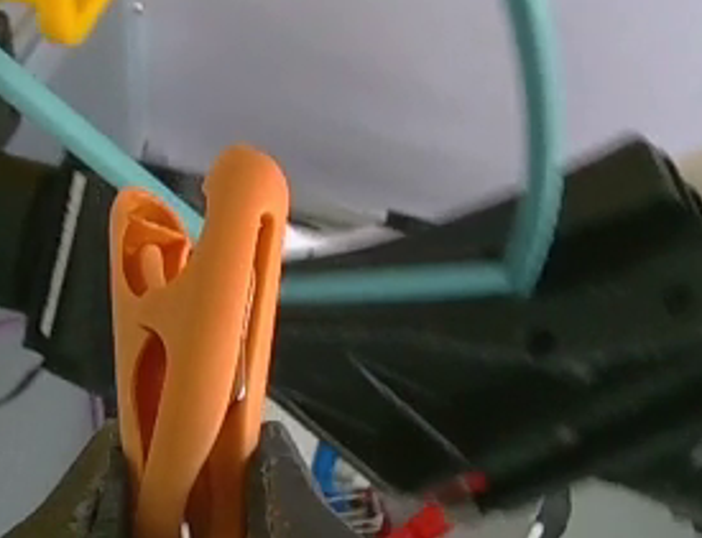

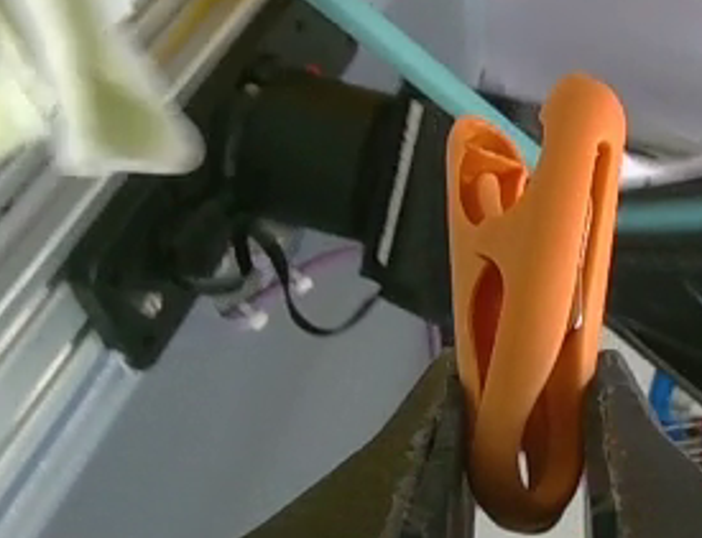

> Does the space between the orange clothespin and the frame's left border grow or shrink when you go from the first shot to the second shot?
grow
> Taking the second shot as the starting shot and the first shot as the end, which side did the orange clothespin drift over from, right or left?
right
